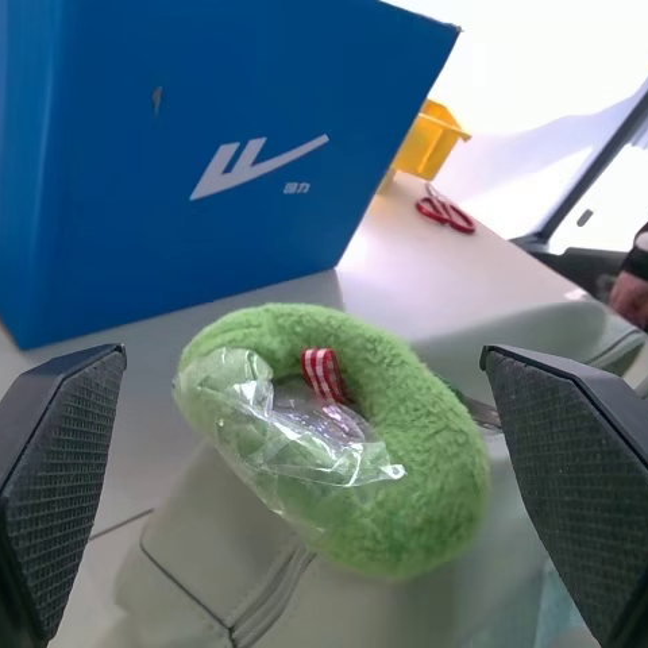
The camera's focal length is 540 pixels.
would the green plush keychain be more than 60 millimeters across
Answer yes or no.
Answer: no
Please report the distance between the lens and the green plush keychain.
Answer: around 104 millimeters
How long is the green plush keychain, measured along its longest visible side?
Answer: around 74 millimeters
